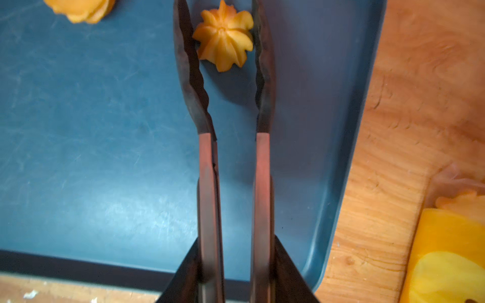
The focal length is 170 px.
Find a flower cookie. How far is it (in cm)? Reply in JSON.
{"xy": [224, 36], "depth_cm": 11.3}
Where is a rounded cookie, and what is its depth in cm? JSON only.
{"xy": [78, 10], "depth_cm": 10.8}
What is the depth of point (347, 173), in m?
0.137
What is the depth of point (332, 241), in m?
0.142
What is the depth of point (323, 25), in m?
0.135
